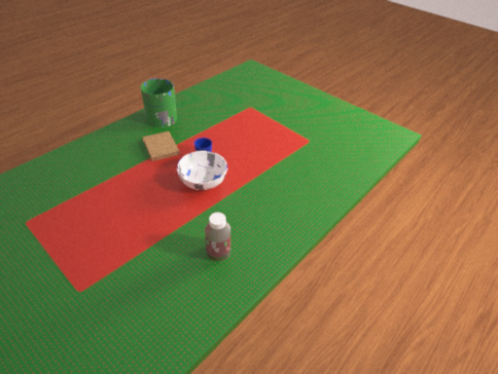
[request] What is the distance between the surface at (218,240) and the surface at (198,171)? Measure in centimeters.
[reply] 27.7
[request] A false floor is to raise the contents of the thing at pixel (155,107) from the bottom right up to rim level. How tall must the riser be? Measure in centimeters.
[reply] 9.9
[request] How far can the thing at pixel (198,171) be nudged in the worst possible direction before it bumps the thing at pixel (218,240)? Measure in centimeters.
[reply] 13.5
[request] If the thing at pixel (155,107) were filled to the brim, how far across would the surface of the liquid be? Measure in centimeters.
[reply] 8.6
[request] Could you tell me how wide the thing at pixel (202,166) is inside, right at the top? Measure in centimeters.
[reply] 11.4
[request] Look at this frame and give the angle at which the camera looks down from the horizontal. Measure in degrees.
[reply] 44
